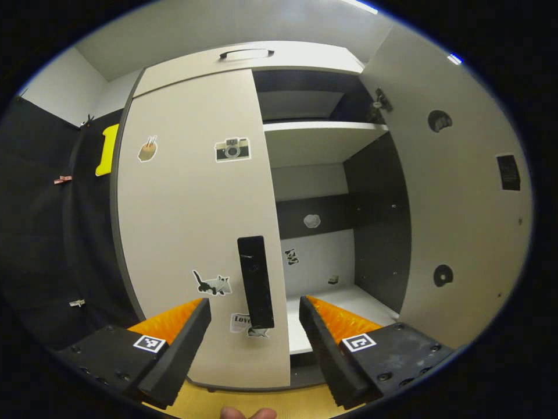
the spot at pixel 314,267 range from camera: 539 millimeters
camera depth of the spot at pixel 126,112: 227 millimeters
closer: the spot at pixel 127,119 or the spot at pixel 121,302: the spot at pixel 127,119
farthest of the spot at pixel 156,152 and the spot at pixel 313,237: the spot at pixel 313,237
the spot at pixel 400,286 z-depth: 309 millimeters
the spot at pixel 313,237 ↔ the spot at pixel 400,286 distance: 300 millimeters
